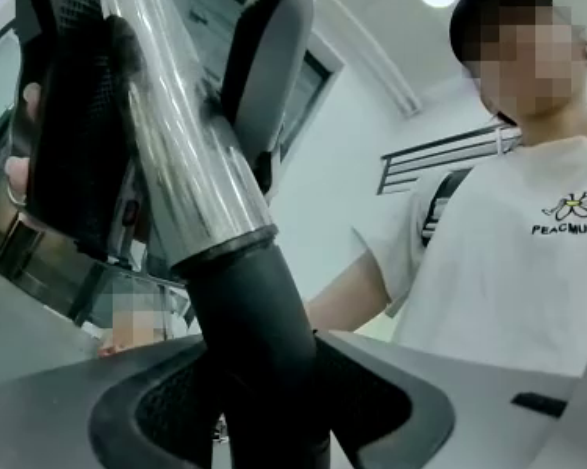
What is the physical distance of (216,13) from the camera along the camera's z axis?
237.2 cm

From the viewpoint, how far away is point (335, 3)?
248.5 cm

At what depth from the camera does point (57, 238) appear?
154.7 cm

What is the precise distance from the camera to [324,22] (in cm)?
280.9

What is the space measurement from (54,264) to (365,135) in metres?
4.063

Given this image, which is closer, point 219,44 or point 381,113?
point 219,44

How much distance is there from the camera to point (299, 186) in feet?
8.896

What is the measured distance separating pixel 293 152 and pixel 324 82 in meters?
1.651

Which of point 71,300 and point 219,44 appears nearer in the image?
point 71,300

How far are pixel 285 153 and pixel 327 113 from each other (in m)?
0.833

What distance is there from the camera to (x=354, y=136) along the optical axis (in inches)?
124.31

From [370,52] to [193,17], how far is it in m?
2.629

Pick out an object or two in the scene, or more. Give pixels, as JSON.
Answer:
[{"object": "black hose handle", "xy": [260, 371]}]

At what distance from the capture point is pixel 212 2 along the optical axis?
2.312 metres

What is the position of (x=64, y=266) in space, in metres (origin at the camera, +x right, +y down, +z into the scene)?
(-2.058, 0.334, 1.599)

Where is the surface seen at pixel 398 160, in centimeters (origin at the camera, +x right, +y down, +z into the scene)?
(160.5, -110.6, 337.8)

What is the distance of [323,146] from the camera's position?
2875mm

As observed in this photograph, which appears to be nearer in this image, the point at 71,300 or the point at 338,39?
the point at 71,300
